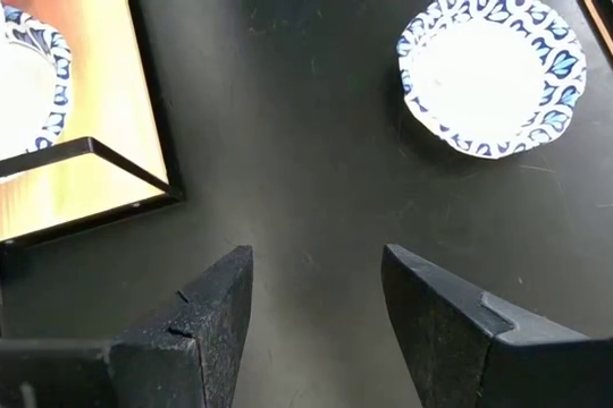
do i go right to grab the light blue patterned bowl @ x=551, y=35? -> yes
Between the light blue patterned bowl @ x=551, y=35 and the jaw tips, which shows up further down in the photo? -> the jaw tips
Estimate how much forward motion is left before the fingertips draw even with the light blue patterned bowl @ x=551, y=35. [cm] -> 31.8
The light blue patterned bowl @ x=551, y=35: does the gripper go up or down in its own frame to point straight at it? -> up
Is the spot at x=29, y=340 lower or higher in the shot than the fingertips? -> lower
